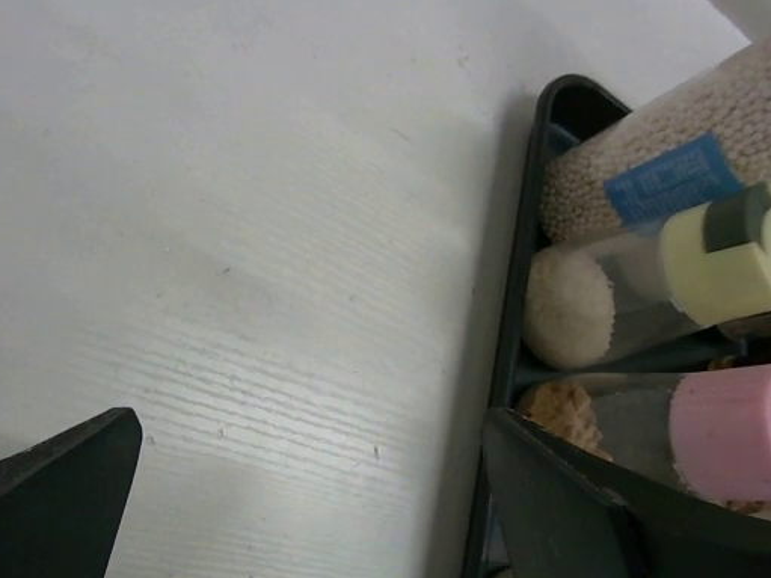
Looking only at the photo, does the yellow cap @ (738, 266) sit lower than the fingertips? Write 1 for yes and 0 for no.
0.

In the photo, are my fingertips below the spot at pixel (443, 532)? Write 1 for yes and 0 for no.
0.

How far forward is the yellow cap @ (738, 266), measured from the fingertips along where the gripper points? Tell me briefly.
Approximately 7.3 cm.

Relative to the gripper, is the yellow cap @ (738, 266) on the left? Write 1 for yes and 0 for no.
0

